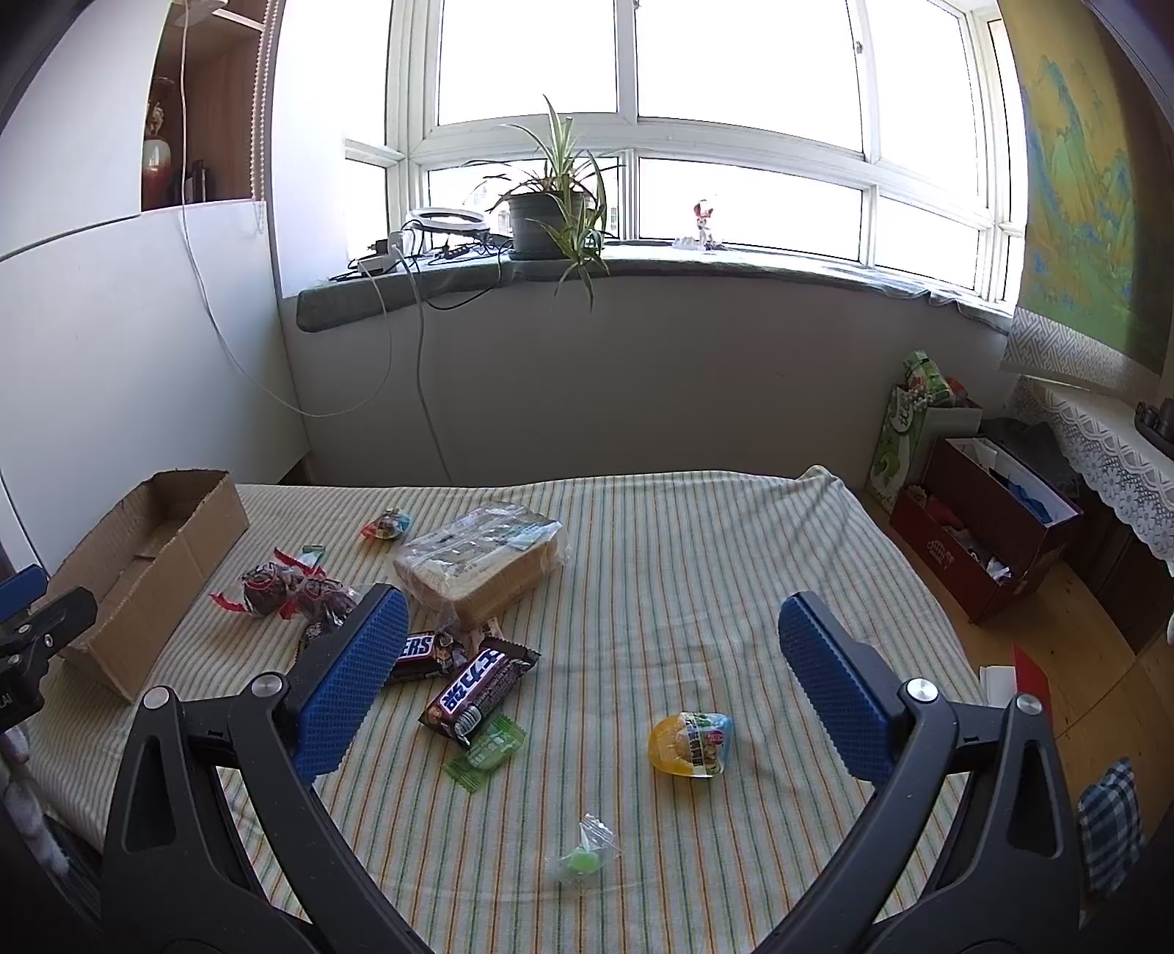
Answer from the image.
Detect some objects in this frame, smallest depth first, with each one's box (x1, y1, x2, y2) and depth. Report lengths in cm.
1. colorful candy wrapper: [648, 713, 733, 778]; 19.0 cm
2. green candy packet: [444, 713, 525, 793]; 20.5 cm
3. brown chocolate bar: [420, 636, 539, 748]; 23.8 cm
4. brown chocolate bar: [387, 630, 467, 684]; 24.8 cm
5. plastic wrapped bread package: [390, 502, 566, 631]; 28.1 cm
6. green candy packet: [296, 545, 327, 569]; 33.9 cm
7. colorful candy wrapper: [360, 508, 412, 542]; 36.4 cm
8. potted green plant: [494, 97, 608, 305]; 64.0 cm
9. cardboard box: [867, 385, 982, 513]; 70.7 cm

